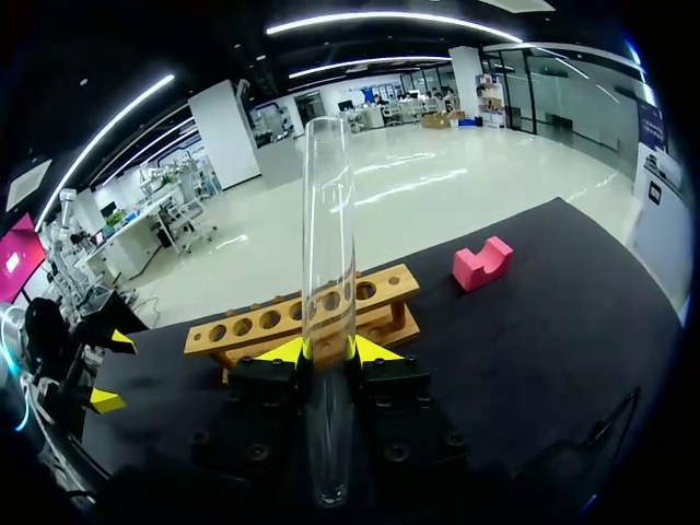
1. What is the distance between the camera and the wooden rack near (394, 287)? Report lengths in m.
0.19
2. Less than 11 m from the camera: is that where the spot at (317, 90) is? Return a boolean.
True
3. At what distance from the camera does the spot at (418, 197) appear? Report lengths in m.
2.26
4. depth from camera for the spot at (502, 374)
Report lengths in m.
0.16
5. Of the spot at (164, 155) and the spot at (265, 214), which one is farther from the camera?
spot at (164, 155)
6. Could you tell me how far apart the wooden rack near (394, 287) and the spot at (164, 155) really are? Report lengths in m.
6.82
